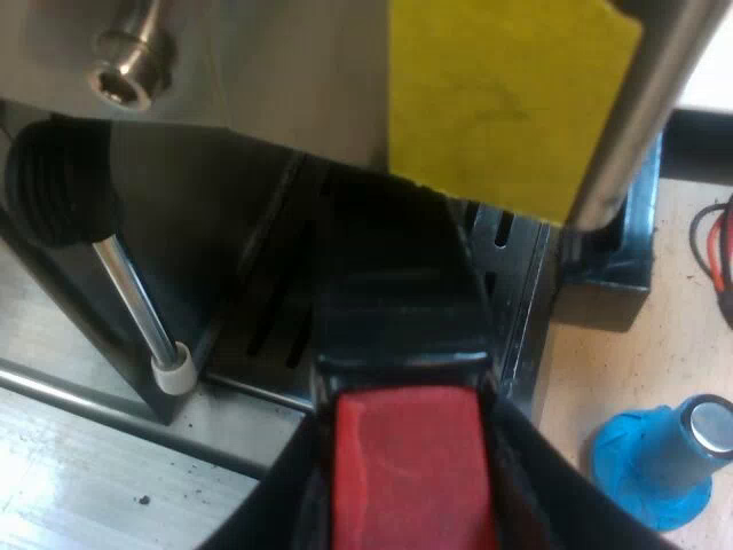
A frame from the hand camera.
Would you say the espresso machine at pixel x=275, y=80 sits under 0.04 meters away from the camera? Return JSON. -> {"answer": false}
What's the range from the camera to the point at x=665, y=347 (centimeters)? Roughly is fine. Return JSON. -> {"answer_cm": 33}
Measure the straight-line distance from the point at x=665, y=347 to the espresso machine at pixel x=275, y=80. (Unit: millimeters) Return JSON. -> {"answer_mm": 291}
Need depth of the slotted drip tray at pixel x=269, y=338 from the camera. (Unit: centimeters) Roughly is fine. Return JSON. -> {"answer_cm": 27}
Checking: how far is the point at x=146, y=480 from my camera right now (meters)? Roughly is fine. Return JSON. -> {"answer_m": 0.25}
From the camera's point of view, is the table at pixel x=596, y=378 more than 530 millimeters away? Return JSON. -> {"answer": false}
